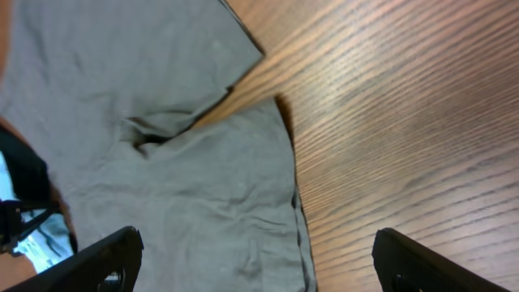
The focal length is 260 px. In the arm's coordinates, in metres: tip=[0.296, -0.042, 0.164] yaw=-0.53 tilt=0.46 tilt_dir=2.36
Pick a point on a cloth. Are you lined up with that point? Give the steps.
Cloth: at (123, 65)
Where the gripper would land: (339, 130)
Gap right in the picture ≈ -0.286 m
Gap up in the picture ≈ 0.054 m
Picture right, in the arm's axes = (cos(yaw), sin(yaw)) = (cos(-0.53), sin(-0.53)) = (0.863, -0.506)
Picture up, in the arm's axes = (-sin(yaw), cos(yaw)) = (0.506, 0.863)
Move = gap right · picture right + gap up · picture up = -0.286 · (0.863, -0.506) + 0.054 · (0.506, 0.863) = (-0.219, 0.191) m
Target = tip + move = (0.296, -0.042) + (-0.219, 0.191) = (0.077, 0.149) m
Length of the move = √((-0.219)² + 0.191²) = 0.291 m
Lined up (within 0.02 m)? 0.291 ≥ 0.02, so no
